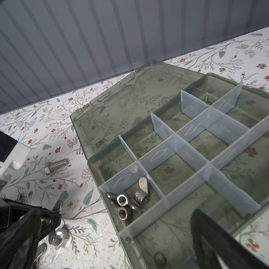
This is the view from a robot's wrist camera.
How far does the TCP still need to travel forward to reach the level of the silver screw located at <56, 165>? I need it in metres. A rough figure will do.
0.22 metres

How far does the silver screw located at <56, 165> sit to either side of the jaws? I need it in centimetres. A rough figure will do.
13 centimetres left

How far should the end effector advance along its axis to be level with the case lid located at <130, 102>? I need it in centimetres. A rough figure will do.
33 centimetres

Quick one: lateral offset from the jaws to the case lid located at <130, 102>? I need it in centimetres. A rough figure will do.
4 centimetres right

